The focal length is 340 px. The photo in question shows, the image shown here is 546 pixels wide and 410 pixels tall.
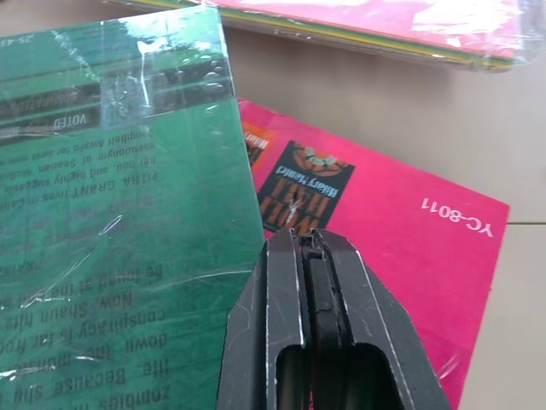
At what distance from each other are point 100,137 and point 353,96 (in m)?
0.136

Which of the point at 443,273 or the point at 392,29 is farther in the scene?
the point at 392,29

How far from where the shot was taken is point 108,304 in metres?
0.097

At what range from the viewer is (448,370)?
107mm

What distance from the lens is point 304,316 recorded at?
6.5cm

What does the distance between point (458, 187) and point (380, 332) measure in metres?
0.099

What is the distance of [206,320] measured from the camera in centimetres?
9.7

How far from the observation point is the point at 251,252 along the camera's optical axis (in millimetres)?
107

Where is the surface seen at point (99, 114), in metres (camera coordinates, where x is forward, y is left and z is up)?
(0.127, 0.064, 0.035)

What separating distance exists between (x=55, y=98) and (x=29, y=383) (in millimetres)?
101

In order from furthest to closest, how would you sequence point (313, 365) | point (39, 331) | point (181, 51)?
1. point (181, 51)
2. point (39, 331)
3. point (313, 365)

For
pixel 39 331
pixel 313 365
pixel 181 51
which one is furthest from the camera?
pixel 181 51

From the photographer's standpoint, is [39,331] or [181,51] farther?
[181,51]

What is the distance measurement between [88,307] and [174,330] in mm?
26

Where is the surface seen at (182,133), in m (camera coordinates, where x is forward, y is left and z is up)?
(0.127, 0.032, 0.027)

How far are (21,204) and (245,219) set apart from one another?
0.077 metres

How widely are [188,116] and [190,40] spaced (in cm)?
4.2

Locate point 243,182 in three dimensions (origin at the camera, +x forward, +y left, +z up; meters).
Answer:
(0.124, 0.009, 0.009)

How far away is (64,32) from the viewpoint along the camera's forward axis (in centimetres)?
14.3

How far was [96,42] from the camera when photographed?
0.141m

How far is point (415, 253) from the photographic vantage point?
12.4 centimetres

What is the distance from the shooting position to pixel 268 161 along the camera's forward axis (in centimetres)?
14.3
